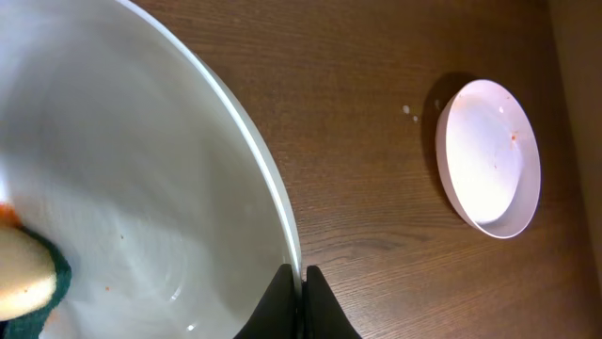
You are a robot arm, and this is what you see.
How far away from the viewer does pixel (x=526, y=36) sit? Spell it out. Forty-seven centimetres
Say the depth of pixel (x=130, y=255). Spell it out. Thirteen centimetres
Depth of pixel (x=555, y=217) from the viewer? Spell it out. Forty-four centimetres
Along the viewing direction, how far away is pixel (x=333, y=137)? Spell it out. Twenty-eight centimetres
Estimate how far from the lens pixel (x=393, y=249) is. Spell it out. Twenty-nine centimetres
